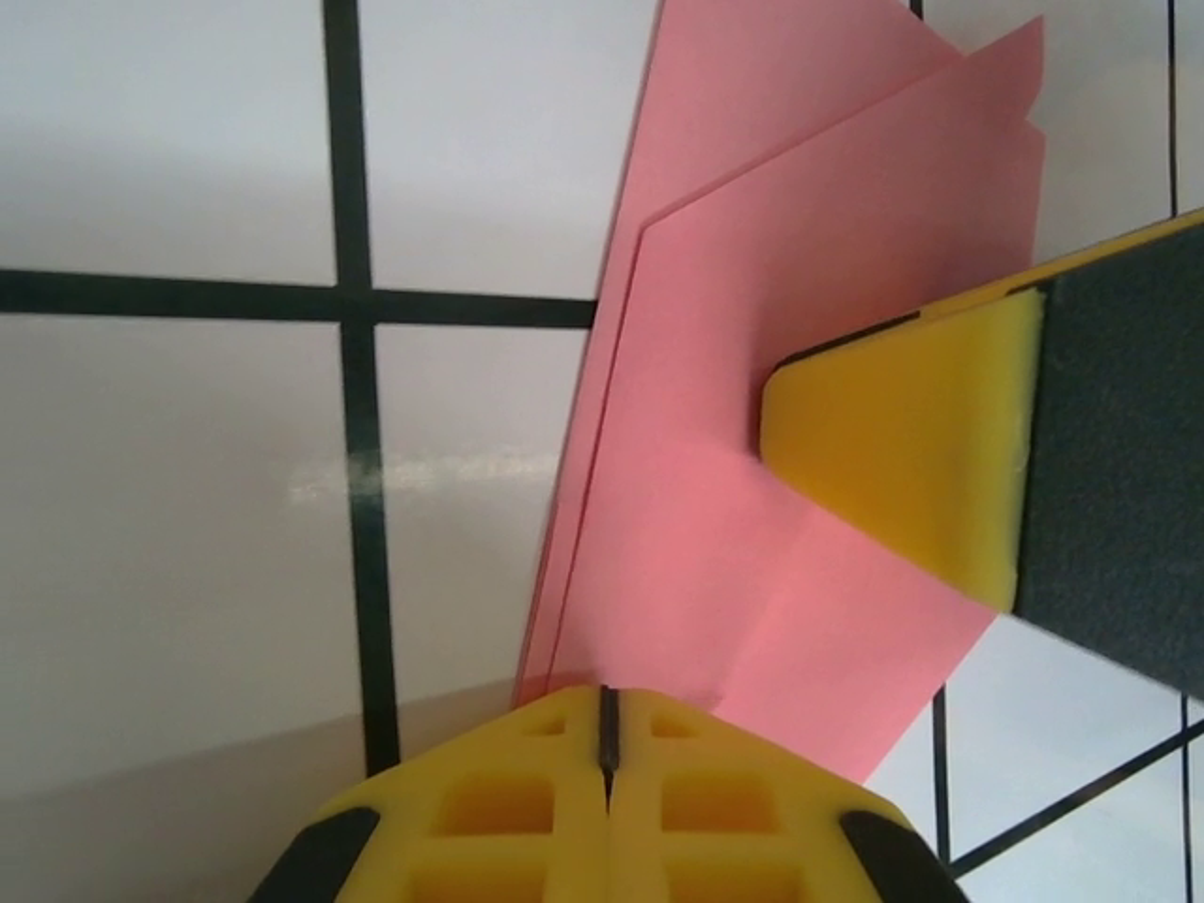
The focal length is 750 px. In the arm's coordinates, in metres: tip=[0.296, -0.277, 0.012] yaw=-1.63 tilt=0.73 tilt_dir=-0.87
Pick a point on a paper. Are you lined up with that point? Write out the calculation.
Paper: pixel (698, 565)
Where the gripper would land if it went straight down: (593, 718)
Gap right in the image ~ 0.017 m
Gap up in the image ~ 0.019 m
Image right, in the arm's axes = (cos(yaw), sin(yaw)) = (cos(-1.63), sin(-1.63)) = (-0.059, -0.998)
Image up, in the arm's axes = (-sin(yaw), cos(yaw)) = (0.998, -0.059)
Move = gap right * image right + gap up * image up = 0.017 * (-0.059, -0.998) + 0.019 * (0.998, -0.059) = (0.018, -0.018) m
Goal = tip + move = (0.296, -0.277) + (0.018, -0.018) = (0.314, -0.295) m
Length of the move = sqrt(0.018**2 + (-0.018)**2) = 0.025 m
Lined up (within 0.02 m)? 0.025 >= 0.02, so no
